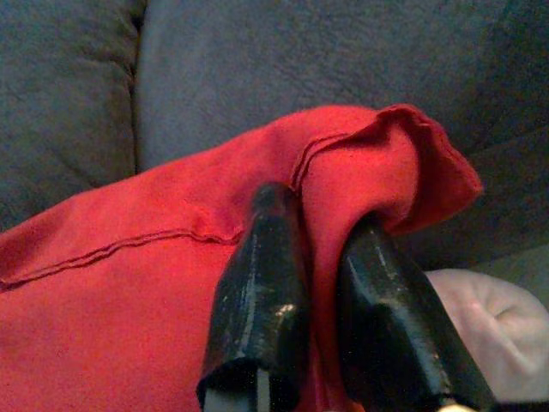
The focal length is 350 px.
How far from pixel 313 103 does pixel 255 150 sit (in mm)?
61

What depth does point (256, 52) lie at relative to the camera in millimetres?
189

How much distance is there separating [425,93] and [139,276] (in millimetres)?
130

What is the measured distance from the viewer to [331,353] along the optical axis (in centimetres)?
6.6

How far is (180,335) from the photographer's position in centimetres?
8.6

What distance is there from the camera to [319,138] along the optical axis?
3.30 inches

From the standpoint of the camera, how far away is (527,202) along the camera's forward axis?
0.534 feet

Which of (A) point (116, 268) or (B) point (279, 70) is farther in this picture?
(B) point (279, 70)

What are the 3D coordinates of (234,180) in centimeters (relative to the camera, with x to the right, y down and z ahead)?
(-1.3, -0.7, 11.8)

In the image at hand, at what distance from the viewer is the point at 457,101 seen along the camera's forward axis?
0.14 m

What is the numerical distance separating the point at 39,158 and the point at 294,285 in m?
0.18

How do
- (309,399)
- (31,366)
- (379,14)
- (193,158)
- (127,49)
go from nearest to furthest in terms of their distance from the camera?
(309,399) < (31,366) < (193,158) < (379,14) < (127,49)

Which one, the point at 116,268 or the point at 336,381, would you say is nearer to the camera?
the point at 336,381

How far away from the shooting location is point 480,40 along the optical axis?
13.7 centimetres

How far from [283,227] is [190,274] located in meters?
0.05

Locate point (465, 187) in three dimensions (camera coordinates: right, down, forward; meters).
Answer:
(0.047, -0.003, 0.084)

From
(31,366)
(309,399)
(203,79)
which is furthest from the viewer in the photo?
(203,79)

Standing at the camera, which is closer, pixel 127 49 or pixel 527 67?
pixel 527 67

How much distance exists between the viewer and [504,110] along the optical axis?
0.456 feet

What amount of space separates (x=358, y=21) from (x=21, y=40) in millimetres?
202

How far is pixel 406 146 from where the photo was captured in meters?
0.08

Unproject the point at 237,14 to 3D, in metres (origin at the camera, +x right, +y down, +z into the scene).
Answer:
(-0.022, -0.114, 0.211)

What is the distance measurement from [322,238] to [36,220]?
0.13 meters
